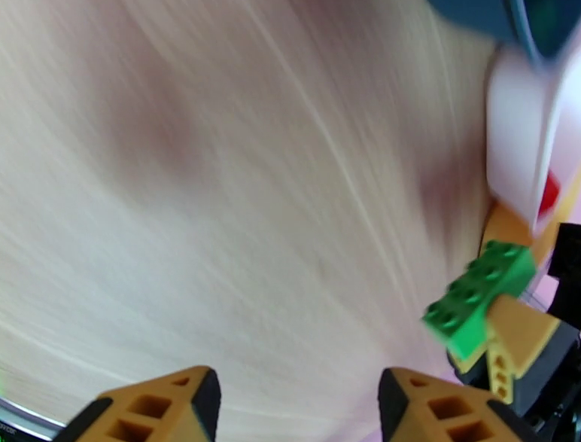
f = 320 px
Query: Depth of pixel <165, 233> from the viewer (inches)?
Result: In camera coordinates, pixel <165, 233> has a depth of 5.0in.
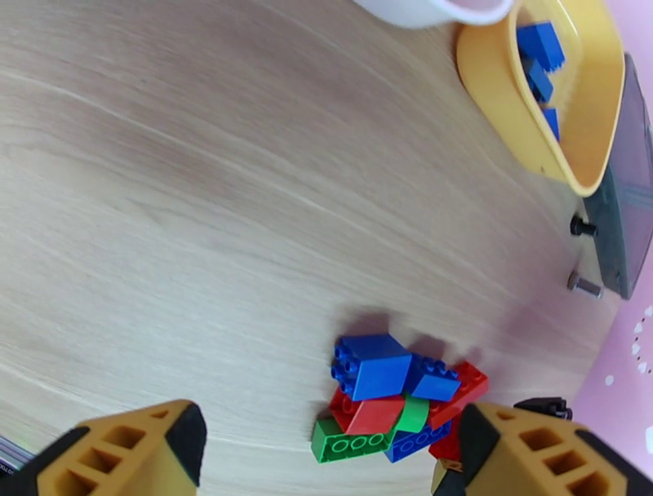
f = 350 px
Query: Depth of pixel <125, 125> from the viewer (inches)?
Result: In camera coordinates, pixel <125, 125> has a depth of 5.5in.
